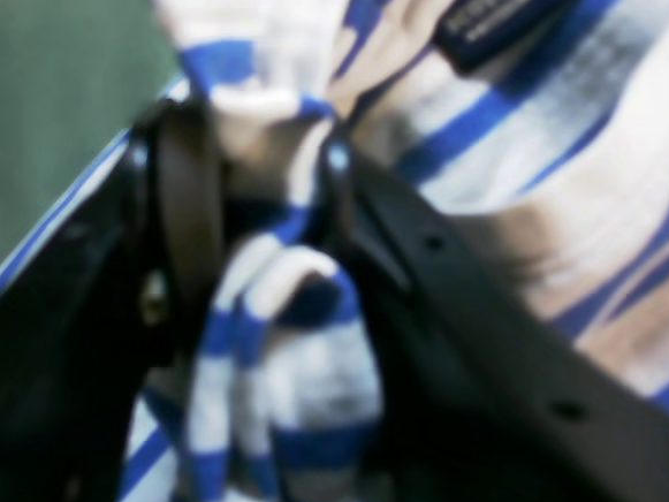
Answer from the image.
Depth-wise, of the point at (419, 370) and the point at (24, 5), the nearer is the point at (419, 370).
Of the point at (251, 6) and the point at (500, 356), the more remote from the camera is the point at (251, 6).
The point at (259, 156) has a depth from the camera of 0.099 m.
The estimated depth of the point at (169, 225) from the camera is 0.089 m.
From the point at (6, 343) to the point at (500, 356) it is 0.051 m.
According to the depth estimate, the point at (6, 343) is 0.064 m from the camera.
